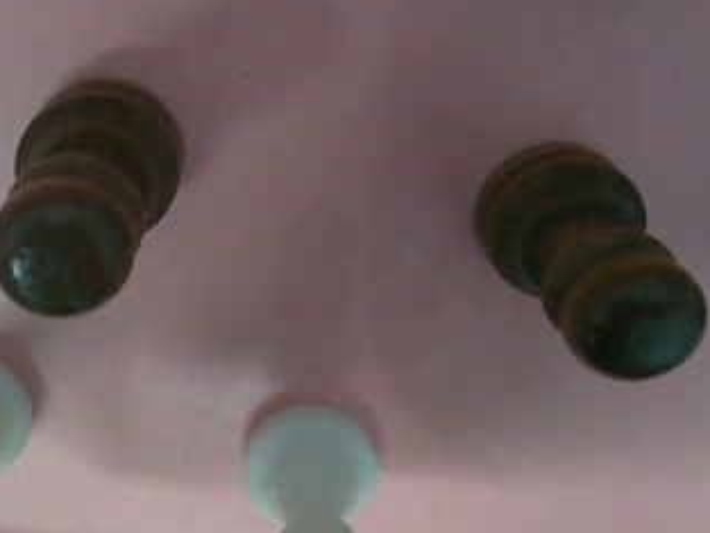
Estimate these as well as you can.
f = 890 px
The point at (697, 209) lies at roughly 9.8 cm from the camera.
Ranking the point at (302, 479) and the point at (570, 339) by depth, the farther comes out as the point at (302, 479).
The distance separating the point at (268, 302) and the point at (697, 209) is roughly 4.6 cm.
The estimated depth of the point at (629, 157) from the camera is 9.5 cm.
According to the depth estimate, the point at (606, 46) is 8.9 cm from the camera.
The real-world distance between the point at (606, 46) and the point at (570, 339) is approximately 3.1 cm.
